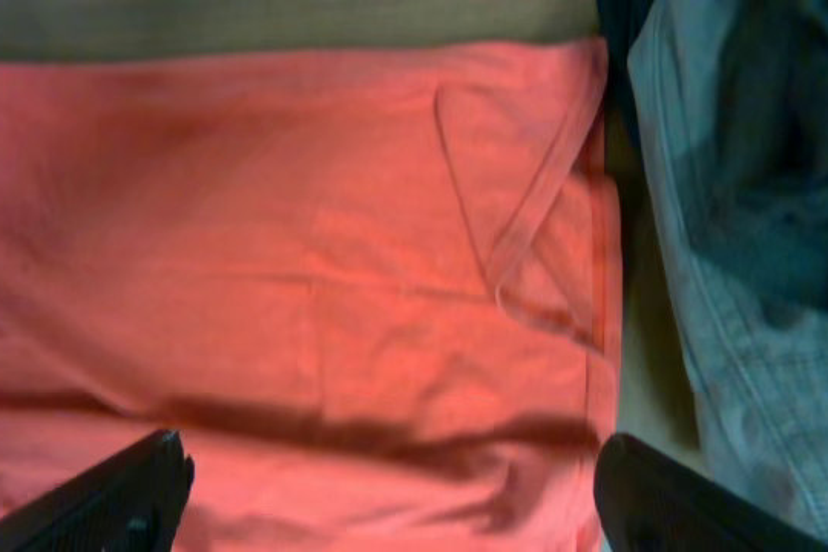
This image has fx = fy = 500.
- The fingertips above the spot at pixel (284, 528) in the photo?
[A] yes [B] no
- [A]
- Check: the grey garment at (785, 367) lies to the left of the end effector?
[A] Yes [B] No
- [B]
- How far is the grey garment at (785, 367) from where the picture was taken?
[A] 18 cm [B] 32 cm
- [A]
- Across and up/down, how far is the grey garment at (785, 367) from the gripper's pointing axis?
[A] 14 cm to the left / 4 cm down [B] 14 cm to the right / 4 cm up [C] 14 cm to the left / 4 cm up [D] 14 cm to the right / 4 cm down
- [D]
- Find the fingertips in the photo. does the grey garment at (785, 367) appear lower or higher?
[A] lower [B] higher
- [B]
